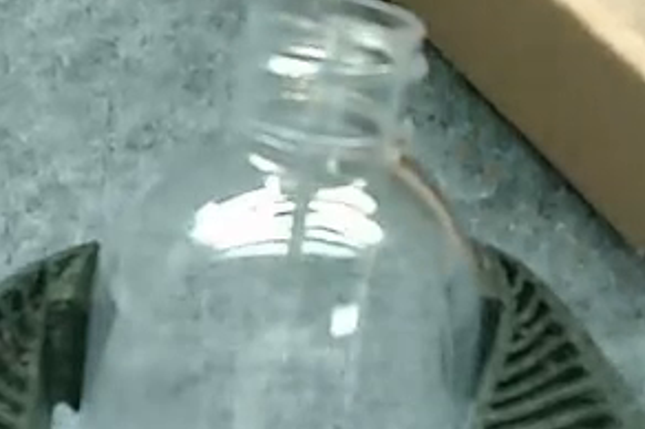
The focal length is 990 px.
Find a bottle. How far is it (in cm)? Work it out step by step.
Position in the image: (288, 312)
Edges: (95, 286), (478, 338)
Size in pixels = sqrt((478 - 95)**2 + (338 - 286)**2) = 387 px
Real size ~ 4.3 cm
Depth = focal length * real size / size in pixels = 990 * 4.3 / 387 = 11.0 cm
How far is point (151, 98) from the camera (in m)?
0.192
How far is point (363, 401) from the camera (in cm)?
10.6
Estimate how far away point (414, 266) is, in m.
0.109
